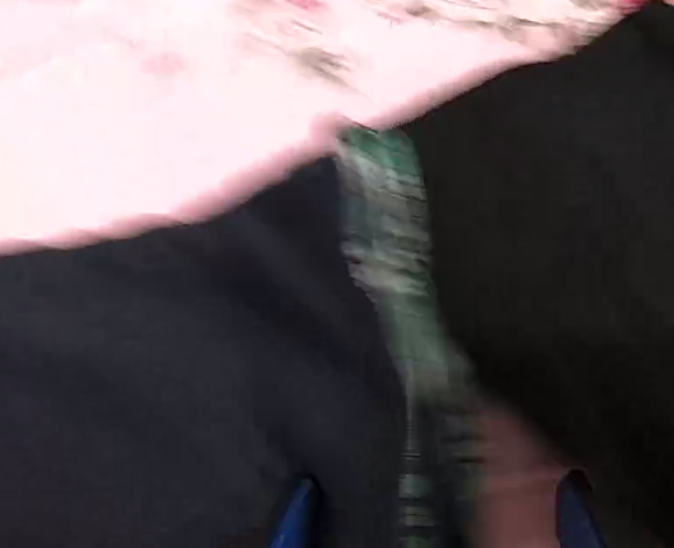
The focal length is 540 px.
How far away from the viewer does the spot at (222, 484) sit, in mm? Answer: Depth: 130mm.
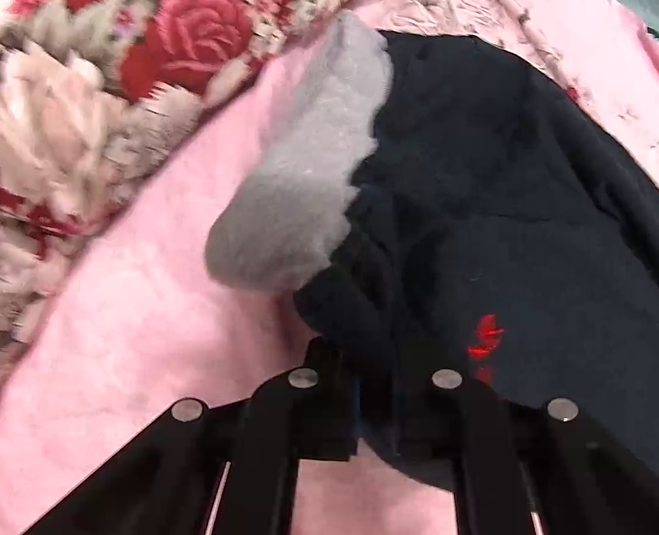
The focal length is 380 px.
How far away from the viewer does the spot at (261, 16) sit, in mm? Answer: Depth: 175mm.
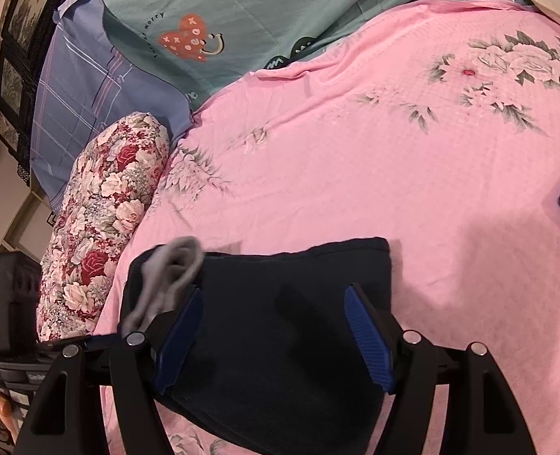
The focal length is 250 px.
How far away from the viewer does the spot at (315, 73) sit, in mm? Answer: Depth: 360mm.
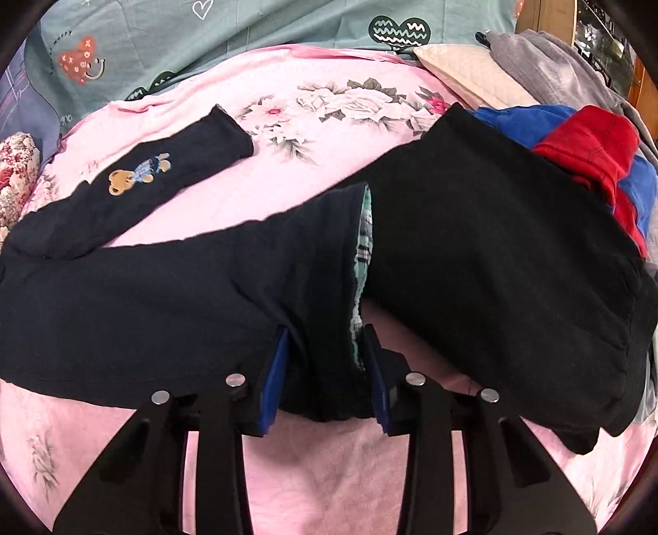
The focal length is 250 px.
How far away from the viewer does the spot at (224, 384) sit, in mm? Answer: Depth: 73mm.
